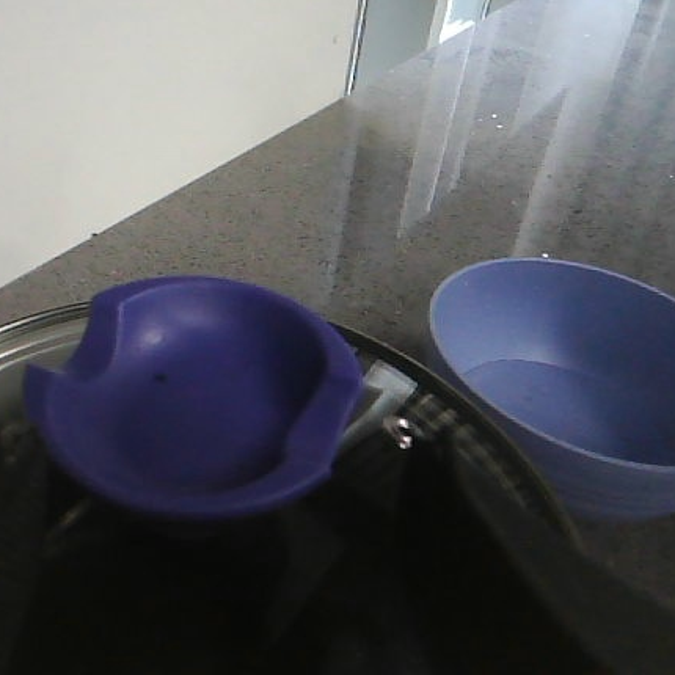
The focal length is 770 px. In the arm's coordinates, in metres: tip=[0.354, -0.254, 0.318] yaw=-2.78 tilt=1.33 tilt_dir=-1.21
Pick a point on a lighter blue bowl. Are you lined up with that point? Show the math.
Lighter blue bowl: pixel (605, 375)
Spot straight below the gripper: (227, 509)
Gap right in the picture ≈ 0.209 m
Gap up in the picture ≈ 0.234 m
Picture right, in the arm's axes = (cos(yaw), sin(yaw)) = (cos(-2.78), sin(-2.78)) = (-0.935, -0.354)
Picture up, in the arm's axes = (-sin(yaw), cos(yaw)) = (0.354, -0.935)
Move = gap right * picture right + gap up * picture up = 0.209 * (-0.935, -0.354) + 0.234 * (0.354, -0.935) = (-0.113, -0.293) m
New position = tip + move = (0.354, -0.254) + (-0.113, -0.293) = (0.241, -0.547) m
Length of the move = sqrt((-0.113)^2 + (-0.293)^2) = 0.314 m
Lined up (within 0.02 m)? 0.314 >= 0.02, so no
